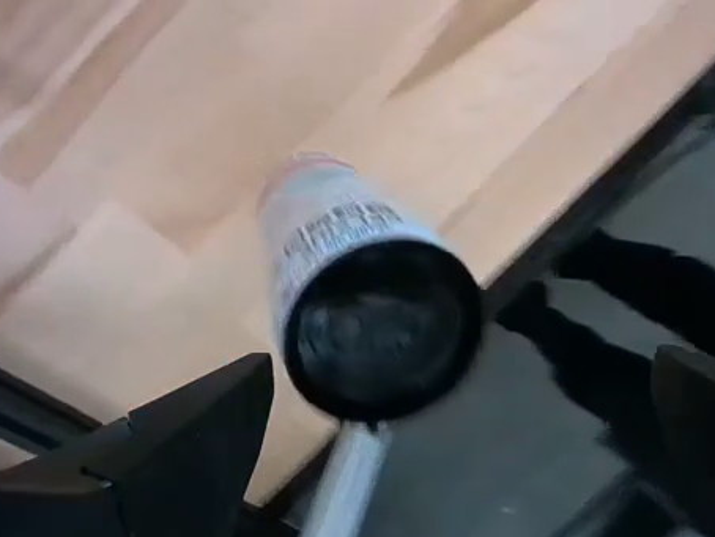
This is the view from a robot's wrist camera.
- Follow the gripper's pointing line: does it get within 1 centimeter of the silver canned beverage?
- no
